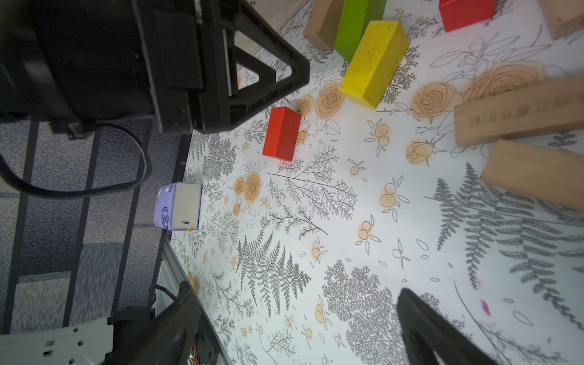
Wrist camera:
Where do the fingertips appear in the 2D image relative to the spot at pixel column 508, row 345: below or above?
above

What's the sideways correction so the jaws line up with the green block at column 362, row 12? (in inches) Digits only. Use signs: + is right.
+2.4

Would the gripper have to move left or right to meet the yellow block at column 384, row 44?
right

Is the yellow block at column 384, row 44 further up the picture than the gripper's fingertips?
yes

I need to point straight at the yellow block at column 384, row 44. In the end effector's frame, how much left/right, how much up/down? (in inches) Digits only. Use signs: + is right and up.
[+2.9, +4.3]

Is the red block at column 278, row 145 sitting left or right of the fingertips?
left

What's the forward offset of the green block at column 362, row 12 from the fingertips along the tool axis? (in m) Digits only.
0.173

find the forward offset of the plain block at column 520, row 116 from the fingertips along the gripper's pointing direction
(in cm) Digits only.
6.2

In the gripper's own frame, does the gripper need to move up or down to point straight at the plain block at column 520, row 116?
up

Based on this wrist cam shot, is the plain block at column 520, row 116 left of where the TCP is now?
no

